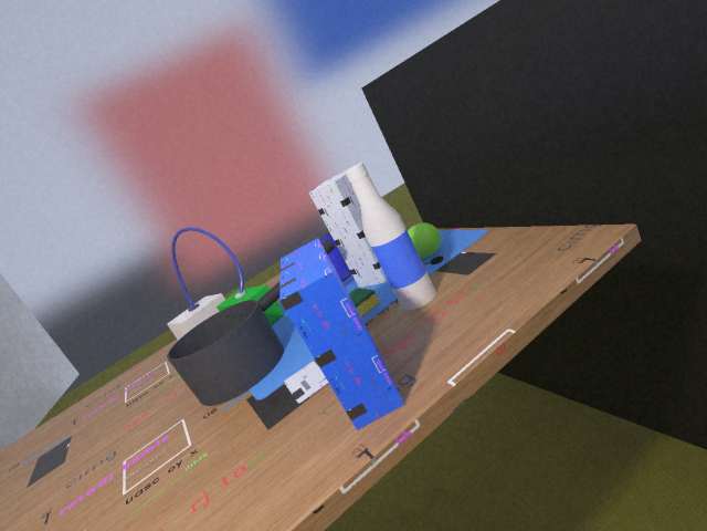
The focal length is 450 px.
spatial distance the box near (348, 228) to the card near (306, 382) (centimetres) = 30.4
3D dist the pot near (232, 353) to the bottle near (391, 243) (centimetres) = 29.6
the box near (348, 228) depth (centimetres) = 82.9
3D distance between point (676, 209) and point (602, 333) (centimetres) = 42.7
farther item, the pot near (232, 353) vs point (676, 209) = point (676, 209)
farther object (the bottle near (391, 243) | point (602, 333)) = point (602, 333)
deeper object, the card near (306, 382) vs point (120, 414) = point (120, 414)
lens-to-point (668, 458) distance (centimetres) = 111.6
